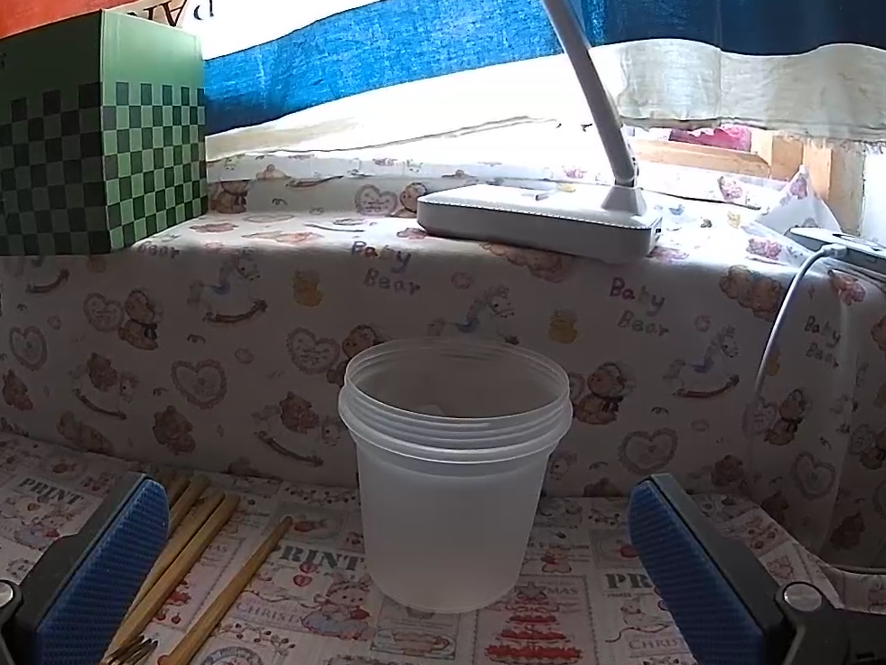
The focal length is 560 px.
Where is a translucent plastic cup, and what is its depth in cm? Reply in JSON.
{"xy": [457, 426], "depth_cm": 18.9}
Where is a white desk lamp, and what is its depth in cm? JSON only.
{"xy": [598, 223], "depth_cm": 25.2}
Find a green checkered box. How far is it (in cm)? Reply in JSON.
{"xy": [61, 137], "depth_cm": 24.7}
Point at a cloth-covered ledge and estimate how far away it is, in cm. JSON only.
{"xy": [207, 345], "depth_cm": 30.1}
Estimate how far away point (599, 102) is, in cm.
25.9
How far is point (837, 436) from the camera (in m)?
0.26
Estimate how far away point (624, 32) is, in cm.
24.0
